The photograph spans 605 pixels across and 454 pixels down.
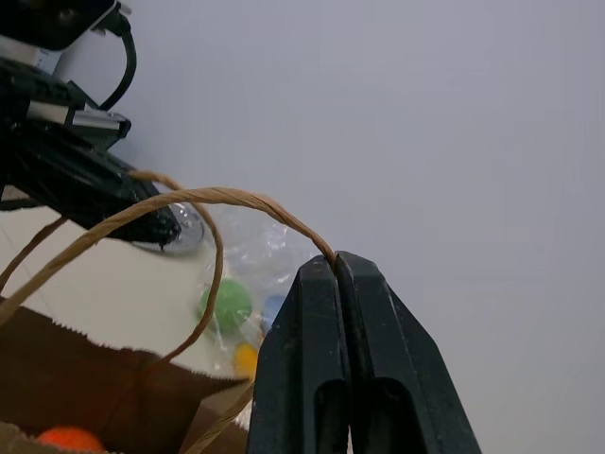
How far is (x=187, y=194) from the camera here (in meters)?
0.103

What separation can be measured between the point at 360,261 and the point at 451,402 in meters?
0.037

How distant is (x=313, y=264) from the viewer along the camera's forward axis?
0.290 ft

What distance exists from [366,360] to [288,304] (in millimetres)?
21

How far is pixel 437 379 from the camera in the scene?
61 mm

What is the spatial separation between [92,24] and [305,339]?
0.493ft

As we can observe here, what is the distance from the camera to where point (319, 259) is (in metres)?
0.095

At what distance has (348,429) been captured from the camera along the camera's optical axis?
6.1 cm

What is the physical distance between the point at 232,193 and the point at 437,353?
2.44 inches

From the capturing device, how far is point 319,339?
0.062 m

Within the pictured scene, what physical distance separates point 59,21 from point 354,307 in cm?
15.0

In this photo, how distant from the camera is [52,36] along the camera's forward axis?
13.7 cm

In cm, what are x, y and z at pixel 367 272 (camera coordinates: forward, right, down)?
(8.1, 1.5, 1.0)

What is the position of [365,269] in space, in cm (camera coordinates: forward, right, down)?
(8.3, 1.5, 0.9)

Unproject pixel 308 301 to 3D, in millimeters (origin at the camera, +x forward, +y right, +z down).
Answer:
(70, 2, 14)

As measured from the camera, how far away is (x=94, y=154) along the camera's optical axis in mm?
135

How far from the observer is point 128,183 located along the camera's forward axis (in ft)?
0.435

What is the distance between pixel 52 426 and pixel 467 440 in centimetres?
28.1
